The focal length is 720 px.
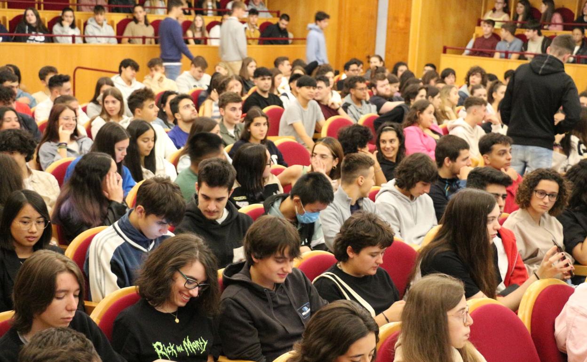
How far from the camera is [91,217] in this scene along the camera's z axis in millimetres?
3549

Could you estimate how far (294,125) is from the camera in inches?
265

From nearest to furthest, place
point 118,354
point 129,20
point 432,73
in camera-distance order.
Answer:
1. point 118,354
2. point 432,73
3. point 129,20

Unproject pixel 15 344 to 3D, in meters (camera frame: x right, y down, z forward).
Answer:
(-0.83, 0.49, 2.17)

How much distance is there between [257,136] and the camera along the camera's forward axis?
5375 mm

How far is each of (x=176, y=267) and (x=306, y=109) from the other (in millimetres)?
4577

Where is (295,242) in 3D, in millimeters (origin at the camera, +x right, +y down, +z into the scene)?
(8, 227, 2680)

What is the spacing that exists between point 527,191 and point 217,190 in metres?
1.67

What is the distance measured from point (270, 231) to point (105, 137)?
1997mm

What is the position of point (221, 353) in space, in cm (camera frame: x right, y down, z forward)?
(-26, 63, 266)

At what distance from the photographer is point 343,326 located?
200 cm

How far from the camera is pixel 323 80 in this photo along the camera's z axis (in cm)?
731

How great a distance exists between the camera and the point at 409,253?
339 centimetres

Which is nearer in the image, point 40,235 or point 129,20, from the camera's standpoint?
point 40,235

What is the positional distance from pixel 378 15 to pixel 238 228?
1113 cm

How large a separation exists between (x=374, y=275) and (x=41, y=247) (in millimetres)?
1369

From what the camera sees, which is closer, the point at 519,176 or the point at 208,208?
the point at 208,208

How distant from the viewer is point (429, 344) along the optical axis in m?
2.24

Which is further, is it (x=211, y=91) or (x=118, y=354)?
(x=211, y=91)

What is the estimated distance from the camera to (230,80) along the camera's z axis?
760 centimetres

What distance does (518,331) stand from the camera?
2707 millimetres

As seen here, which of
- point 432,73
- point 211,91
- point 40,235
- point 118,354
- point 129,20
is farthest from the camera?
point 129,20

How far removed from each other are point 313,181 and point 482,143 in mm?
1988
